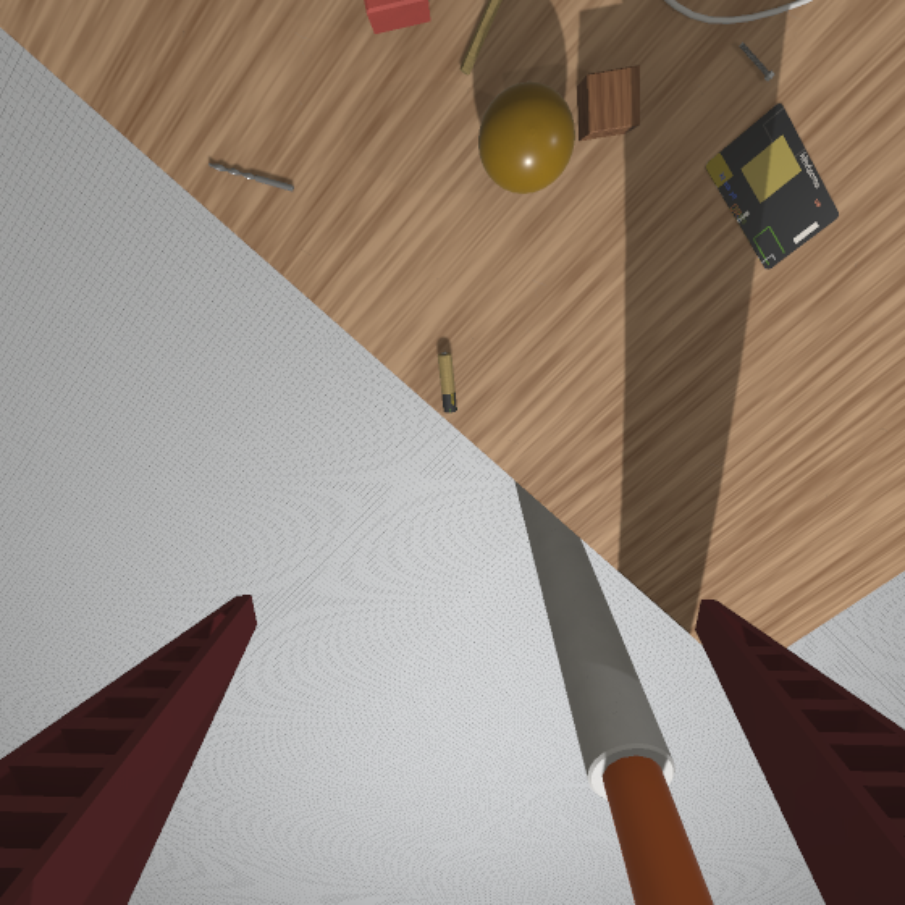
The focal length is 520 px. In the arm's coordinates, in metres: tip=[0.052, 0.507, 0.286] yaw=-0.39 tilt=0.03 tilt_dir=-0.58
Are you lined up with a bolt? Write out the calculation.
Bolt: at (757, 62)
Going straight down, the gripper lands at: (459, 350)
Offset right in the picture ≈ 0.182 m
Offset up in the picture ≈ 0.171 m
Picture right, in the arm's axes = (cos(yaw), sin(yaw)) = (cos(-0.39), sin(-0.39)) = (0.925, -0.380)
Picture up, in the arm's axes = (-sin(yaw), cos(yaw)) = (0.380, 0.925)
Move = offset right × picture right + offset up × picture up = 0.182 × (0.925, -0.380) + 0.171 × (0.380, 0.925) = (0.233, 0.089) m
Goal = tip + move = (0.052, 0.507) + (0.233, 0.089) = (0.285, 0.596) m
Distance to move = √(0.233² + 0.089²) = 0.249 m
Lined up (within 0.02 m)? 0.249 ≥ 0.02, so no
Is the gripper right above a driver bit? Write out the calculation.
Driver bit: at (480, 36)
Going straight down, the gripper lands at: (459, 350)
Offset right in the picture ≈ 0.015 m
Offset up in the picture ≈ 0.187 m
Picture right, in the arm's axes = (cos(yaw), sin(yaw)) = (cos(-0.39), sin(-0.39)) = (0.925, -0.380)
Picture up, in the arm's axes = (-sin(yaw), cos(yaw)) = (0.380, 0.925)
Move = offset right × picture right + offset up × picture up = 0.015 × (0.925, -0.380) + 0.187 × (0.380, 0.925) = (0.085, 0.167) m
Goal = tip + move = (0.052, 0.507) + (0.085, 0.167) = (0.137, 0.674) m
Distance to move = √(0.085² + 0.167²) = 0.187 m
Lined up (within 0.02 m)? 0.187 ≥ 0.02, so no
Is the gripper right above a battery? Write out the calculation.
Battery: at (446, 382)
Going straight down, the gripper lands at: (459, 350)
Offset right in the picture ≈ -0.010 m
Offset up in the picture ≈ -0.021 m
Picture right, in the arm's axes = (cos(yaw), sin(yaw)) = (cos(-0.39), sin(-0.39)) = (0.925, -0.380)
Picture up, in the arm's axes = (-sin(yaw), cos(yaw)) = (0.380, 0.925)
Move = offset right × picture right + offset up × picture up = -0.010 × (0.925, -0.380) + (-0.021) × (0.380, 0.925) = (-0.017, -0.016) m
Goal = tip + move = (0.052, 0.507) + (-0.017, -0.016) = (0.035, 0.491) m
Distance to move = √((-0.017)² + (-0.016)²) = 0.023 m
Lined up (within 0.02 m)? 0.023 ≥ 0.02, so no
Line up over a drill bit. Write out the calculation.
Drill bit: at (256, 176)
Going straight down, the gripper lands at: (459, 350)
Offset right in the picture ≈ -0.131 m
Offset up in the picture ≈ 0.116 m
Picture right, in the arm's axes = (cos(yaw), sin(yaw)) = (cos(-0.39), sin(-0.39)) = (0.925, -0.380)
Picture up, in the arm's axes = (-sin(yaw), cos(yaw)) = (0.380, 0.925)
Move = offset right × picture right + offset up × picture up = -0.131 × (0.925, -0.380) + 0.116 × (0.380, 0.925) = (-0.077, 0.157) m
Goal = tip + move = (0.052, 0.507) + (-0.077, 0.157) = (-0.025, 0.664) m
Distance to move = √((-0.077)² + 0.157²) = 0.175 m
Lined up already (within 0.02 m)? 0.175 ≥ 0.02, so no
